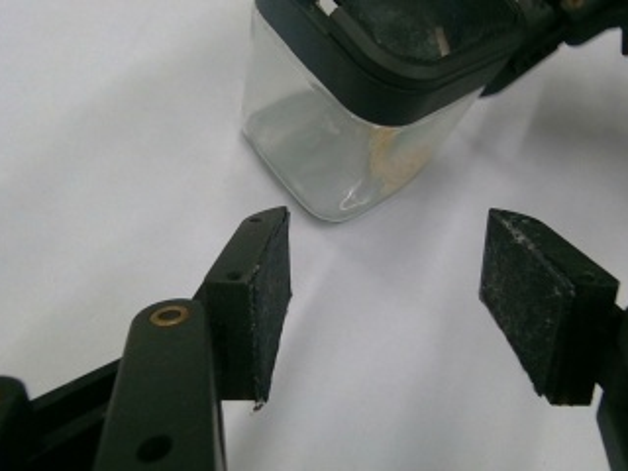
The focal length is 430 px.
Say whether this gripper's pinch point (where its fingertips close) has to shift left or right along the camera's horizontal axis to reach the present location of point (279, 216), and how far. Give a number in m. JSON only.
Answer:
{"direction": "left", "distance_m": 0.026}

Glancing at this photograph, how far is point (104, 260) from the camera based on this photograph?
0.16 meters

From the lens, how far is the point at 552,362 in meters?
0.07

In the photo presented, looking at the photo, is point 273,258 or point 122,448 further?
point 273,258

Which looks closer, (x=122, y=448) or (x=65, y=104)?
(x=122, y=448)

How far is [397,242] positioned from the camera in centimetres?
19.2

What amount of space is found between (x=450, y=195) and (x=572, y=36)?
84 mm

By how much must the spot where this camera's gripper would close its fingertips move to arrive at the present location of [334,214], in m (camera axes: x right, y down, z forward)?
(-0.009, -0.011, 0.073)

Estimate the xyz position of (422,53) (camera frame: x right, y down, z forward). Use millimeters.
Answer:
(32, -54, 124)

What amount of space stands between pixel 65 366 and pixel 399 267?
0.13 meters

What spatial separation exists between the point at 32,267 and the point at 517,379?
0.627 feet

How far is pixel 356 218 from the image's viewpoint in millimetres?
193

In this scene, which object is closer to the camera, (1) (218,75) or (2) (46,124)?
(2) (46,124)

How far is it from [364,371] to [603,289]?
108mm

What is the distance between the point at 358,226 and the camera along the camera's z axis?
0.19 m

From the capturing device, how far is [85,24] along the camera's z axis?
208 mm

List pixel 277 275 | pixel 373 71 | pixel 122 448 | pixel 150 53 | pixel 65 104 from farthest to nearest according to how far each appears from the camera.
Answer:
pixel 150 53
pixel 65 104
pixel 373 71
pixel 277 275
pixel 122 448

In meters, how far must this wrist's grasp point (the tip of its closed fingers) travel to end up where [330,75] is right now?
0.06

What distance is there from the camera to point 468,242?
201 mm

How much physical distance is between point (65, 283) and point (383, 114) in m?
0.12

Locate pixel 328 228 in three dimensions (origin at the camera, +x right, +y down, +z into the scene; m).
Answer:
(0.007, -0.003, 0.187)

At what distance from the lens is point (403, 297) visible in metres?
0.18

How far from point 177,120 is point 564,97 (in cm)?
24.1

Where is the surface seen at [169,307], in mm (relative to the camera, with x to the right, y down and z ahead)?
(-25, 13, 76)

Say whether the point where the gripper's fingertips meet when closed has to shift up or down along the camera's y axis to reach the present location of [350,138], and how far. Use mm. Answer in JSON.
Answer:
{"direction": "up", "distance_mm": 36}

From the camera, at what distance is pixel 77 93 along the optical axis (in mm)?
190

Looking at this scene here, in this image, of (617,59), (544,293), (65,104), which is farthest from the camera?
(617,59)
